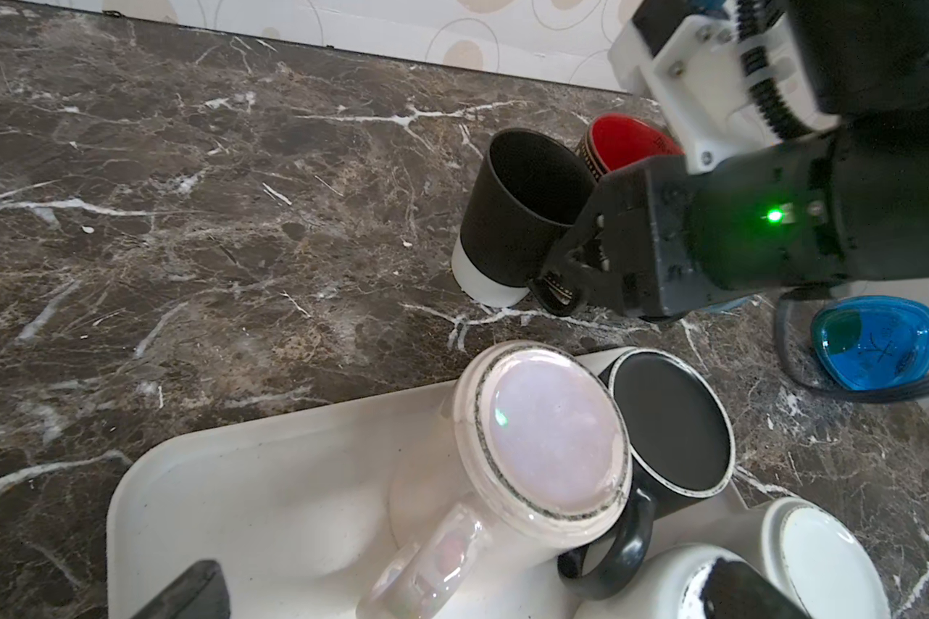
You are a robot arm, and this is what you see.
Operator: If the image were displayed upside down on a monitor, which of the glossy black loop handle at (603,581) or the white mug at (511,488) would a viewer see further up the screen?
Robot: the glossy black loop handle
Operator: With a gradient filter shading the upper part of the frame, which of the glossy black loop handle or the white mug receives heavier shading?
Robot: the white mug
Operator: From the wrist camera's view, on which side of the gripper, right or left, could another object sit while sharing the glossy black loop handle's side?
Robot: right
